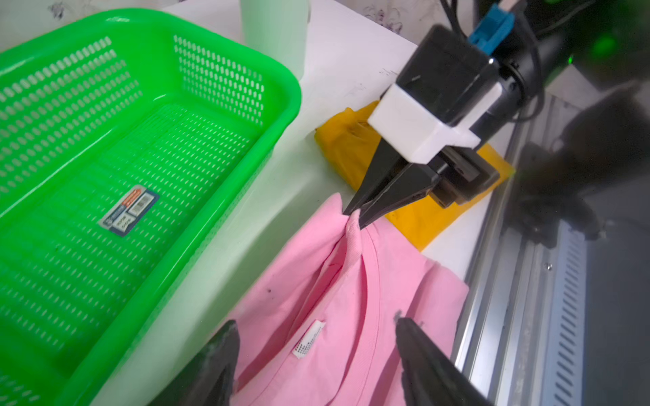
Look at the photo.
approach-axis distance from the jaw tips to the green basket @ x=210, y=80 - 11 in
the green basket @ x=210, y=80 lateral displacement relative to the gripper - 6 in left
